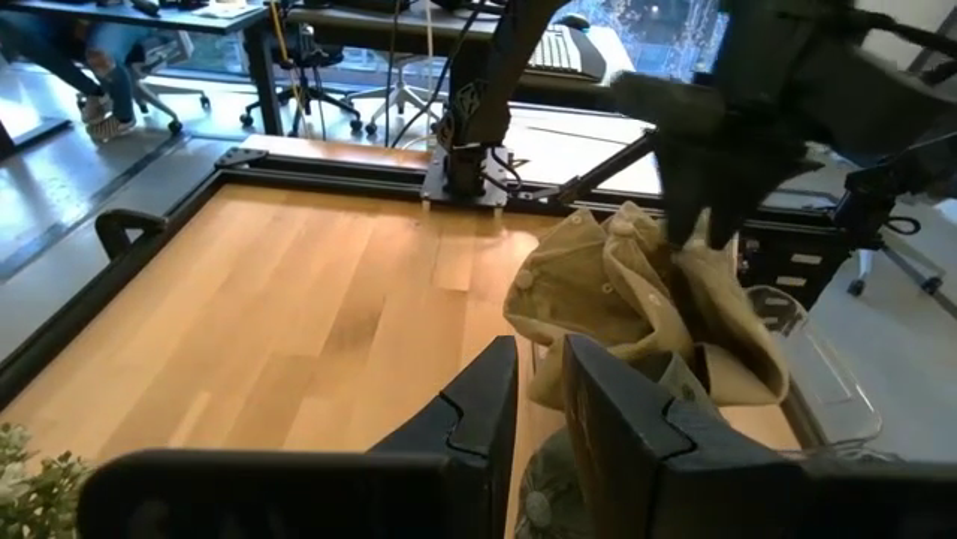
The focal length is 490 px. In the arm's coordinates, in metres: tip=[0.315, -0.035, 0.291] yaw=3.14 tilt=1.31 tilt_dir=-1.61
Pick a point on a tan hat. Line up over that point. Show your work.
Tan hat: pixel (643, 306)
Where the gripper would land: below the picture
Gap right in the picture ~ 0.101 m
Gap up in the picture ~ 0.152 m
Picture right, in the arm's axes = (cos(yaw), sin(yaw)) = (cos(3.14), sin(3.14)) = (-1.000, 0.002)
Picture up, in the arm's axes = (-sin(yaw), cos(yaw)) = (-0.002, -1.000)
Move = gap right * picture right + gap up * picture up = 0.101 * (-1.000, 0.002) + 0.152 * (-0.002, -1.000) = (-0.101, -0.152) m
New position = tip + move = (0.315, -0.035) + (-0.101, -0.152) = (0.214, -0.187) m
Distance to move = sqrt((-0.101)**2 + (-0.152)**2) = 0.182 m
Already lined up (within 0.02 m)? 0.182 >= 0.02, so no
